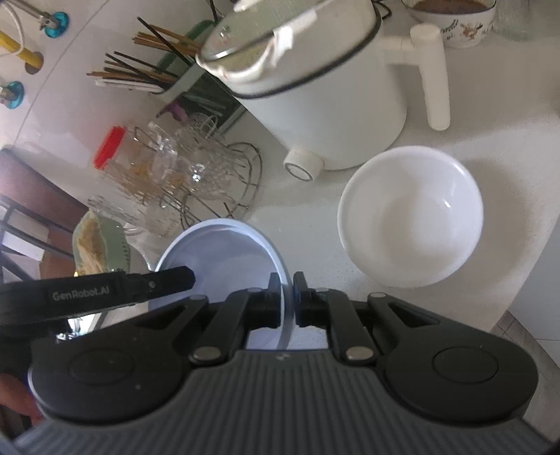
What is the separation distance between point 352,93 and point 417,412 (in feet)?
0.696

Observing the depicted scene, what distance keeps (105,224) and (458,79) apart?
1.758 feet

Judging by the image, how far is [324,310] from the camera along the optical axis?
9.1cm

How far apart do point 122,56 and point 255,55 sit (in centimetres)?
32.8

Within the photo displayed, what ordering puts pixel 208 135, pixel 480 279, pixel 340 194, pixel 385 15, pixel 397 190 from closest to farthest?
pixel 480 279 < pixel 397 190 < pixel 340 194 < pixel 208 135 < pixel 385 15

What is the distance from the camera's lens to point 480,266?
0.557ft

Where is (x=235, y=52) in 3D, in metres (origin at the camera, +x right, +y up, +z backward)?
(-0.035, 0.119, -0.159)

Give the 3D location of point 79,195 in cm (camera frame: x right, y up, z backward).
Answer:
(-44.1, 4.1, -42.7)

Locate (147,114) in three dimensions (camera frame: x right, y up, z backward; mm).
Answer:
(-238, 177, -382)

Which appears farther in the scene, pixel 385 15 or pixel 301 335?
pixel 385 15

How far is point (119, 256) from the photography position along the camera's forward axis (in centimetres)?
31.9

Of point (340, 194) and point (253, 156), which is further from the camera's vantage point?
point (253, 156)

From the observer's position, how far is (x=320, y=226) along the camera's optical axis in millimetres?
275

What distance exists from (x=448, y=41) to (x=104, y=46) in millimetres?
578

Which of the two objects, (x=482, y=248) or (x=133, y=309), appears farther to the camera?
(x=133, y=309)

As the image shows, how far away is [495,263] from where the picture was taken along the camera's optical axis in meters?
0.162

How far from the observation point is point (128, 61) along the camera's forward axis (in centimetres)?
31.1

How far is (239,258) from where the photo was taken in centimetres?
17.2

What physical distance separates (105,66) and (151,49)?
3.70 inches

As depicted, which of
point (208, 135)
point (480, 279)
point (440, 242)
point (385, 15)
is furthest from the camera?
point (385, 15)

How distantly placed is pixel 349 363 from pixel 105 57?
0.556 m

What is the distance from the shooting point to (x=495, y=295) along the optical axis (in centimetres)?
15.2

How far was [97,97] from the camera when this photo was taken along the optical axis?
1.191 ft
